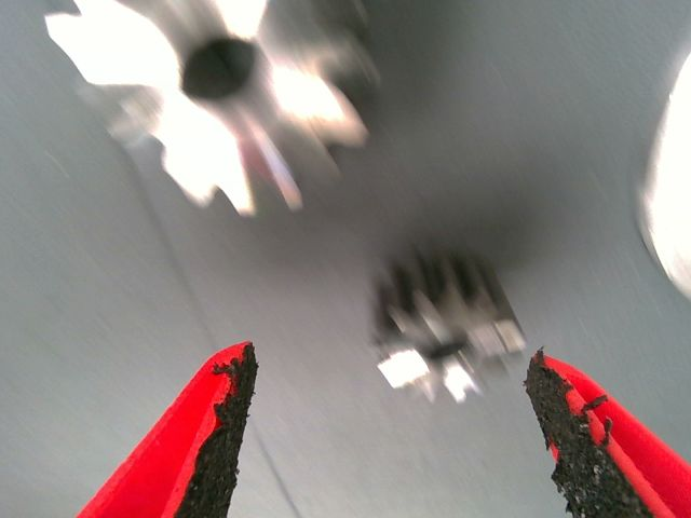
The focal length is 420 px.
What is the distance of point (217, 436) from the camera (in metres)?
0.070

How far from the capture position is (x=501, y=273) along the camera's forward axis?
14.0cm

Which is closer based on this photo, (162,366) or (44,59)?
(44,59)

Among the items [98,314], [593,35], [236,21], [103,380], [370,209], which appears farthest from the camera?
[103,380]

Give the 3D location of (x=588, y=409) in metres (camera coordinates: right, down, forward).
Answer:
(0.043, 0.026, 0.076)

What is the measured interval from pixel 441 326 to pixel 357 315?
40 millimetres

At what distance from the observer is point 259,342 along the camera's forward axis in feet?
0.517

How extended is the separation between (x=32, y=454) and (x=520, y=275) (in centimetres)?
23.8

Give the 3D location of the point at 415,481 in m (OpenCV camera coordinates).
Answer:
(0.034, 0.117, 0.226)

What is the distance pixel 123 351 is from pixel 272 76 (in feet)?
0.431

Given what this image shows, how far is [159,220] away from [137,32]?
6.6 cm

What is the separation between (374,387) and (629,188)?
0.116 meters

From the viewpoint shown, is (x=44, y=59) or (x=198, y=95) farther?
(x=44, y=59)

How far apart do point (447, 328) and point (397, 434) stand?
101 millimetres

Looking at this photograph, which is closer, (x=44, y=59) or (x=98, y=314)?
(x=44, y=59)

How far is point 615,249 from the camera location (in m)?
0.135

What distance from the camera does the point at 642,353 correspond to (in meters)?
0.165

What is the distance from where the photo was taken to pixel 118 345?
0.517 ft

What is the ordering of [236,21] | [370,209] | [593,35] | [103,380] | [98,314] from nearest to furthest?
1. [236,21]
2. [593,35]
3. [370,209]
4. [98,314]
5. [103,380]

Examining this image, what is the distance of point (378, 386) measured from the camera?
0.576 feet

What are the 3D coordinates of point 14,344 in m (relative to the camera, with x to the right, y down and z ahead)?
(-0.127, 0.030, 0.157)

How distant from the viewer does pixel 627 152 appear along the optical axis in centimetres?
11.4

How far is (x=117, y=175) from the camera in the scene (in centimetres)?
11.6
